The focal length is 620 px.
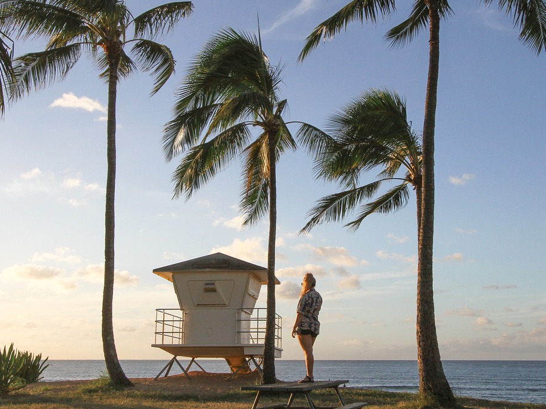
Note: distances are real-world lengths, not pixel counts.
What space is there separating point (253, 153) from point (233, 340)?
5.95m

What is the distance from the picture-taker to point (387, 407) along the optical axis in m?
10.8

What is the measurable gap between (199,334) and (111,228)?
5481 mm

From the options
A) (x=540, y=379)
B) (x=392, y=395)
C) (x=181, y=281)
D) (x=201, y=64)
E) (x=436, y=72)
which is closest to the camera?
(x=436, y=72)

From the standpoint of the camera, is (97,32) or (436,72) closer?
(436,72)

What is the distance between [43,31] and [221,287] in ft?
29.7

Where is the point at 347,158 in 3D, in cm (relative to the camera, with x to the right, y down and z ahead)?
(183, -112, 1507)

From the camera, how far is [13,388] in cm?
1426

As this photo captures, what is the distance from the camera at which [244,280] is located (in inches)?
781

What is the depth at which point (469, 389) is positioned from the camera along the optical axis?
4906cm

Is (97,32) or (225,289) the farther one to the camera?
(225,289)

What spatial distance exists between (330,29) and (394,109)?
2384 millimetres

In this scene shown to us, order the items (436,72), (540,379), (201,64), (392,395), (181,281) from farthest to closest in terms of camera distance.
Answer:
(540,379), (181,281), (201,64), (392,395), (436,72)

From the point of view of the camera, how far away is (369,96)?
1478 centimetres

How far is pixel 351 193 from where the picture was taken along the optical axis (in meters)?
16.6

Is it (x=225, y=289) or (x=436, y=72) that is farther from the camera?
(x=225, y=289)

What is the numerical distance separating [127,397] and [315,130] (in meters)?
8.36

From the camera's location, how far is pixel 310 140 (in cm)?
1725

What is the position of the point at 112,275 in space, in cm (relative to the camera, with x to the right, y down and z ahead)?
(-399, 176, 1582)

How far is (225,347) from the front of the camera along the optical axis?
1944cm

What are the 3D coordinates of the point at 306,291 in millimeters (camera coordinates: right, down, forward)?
(485, 1239, 8849)

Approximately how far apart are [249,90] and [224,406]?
320 inches

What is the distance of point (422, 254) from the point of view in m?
11.3
